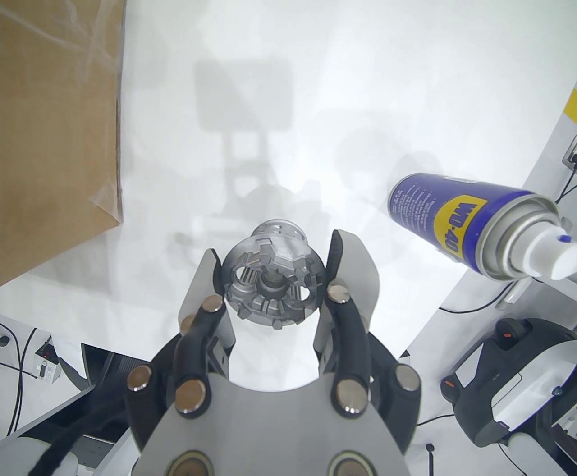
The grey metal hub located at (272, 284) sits 11.6 cm from the camera.
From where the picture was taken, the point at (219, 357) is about 8.1 cm away.
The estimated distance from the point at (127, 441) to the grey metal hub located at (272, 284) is 64.8 cm.
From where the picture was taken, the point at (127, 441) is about 46.3 cm away.
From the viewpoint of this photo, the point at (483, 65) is 14.0 cm away.
